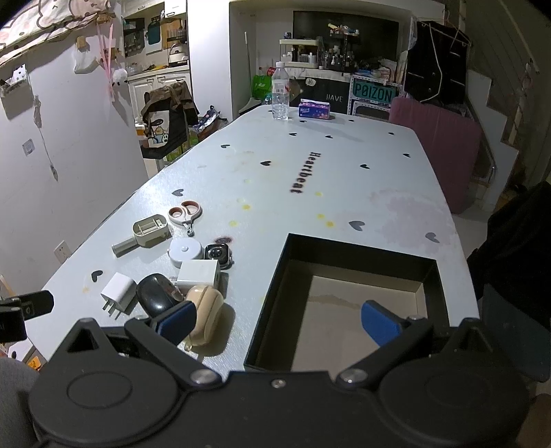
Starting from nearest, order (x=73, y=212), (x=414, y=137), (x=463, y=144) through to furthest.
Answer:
(x=414, y=137)
(x=73, y=212)
(x=463, y=144)

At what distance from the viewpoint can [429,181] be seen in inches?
23.13

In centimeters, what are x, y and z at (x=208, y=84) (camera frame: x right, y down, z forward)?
(-67.4, -141.1, 198.0)

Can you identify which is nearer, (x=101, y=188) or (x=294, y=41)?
(x=101, y=188)

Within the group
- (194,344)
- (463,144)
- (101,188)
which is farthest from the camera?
(463,144)

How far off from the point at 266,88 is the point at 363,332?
2396 millimetres

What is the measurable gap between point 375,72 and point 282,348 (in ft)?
6.962

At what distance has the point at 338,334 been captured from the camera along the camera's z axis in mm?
288

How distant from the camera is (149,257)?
375 millimetres

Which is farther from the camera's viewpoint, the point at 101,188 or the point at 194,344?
the point at 101,188

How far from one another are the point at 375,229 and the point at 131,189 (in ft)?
4.709

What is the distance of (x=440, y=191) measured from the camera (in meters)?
0.551

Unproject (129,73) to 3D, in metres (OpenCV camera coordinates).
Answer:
(-1.829, -1.978, 2.192)

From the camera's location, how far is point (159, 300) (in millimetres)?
280

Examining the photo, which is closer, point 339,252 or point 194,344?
point 194,344

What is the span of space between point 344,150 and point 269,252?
0.454 meters

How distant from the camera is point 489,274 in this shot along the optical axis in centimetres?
73.5

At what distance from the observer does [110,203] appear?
1203mm

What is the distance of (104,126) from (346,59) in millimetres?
1756

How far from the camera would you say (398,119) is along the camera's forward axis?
59.70 inches

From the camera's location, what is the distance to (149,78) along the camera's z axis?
2.069 metres

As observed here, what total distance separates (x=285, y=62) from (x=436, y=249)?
2.033 m

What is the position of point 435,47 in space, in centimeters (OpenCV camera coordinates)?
(107.5, -133.7, 116.8)
